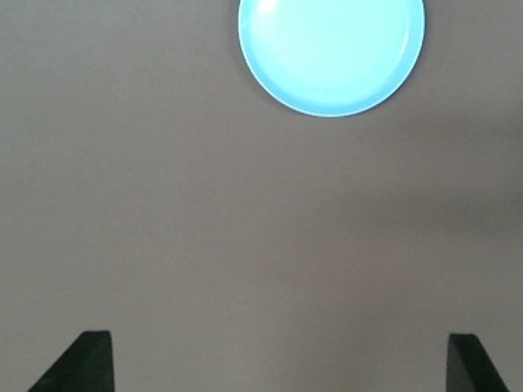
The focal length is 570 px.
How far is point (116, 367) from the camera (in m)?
0.66
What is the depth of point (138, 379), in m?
0.66
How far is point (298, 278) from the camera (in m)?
0.64
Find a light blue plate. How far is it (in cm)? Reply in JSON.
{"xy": [331, 9], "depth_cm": 57.7}
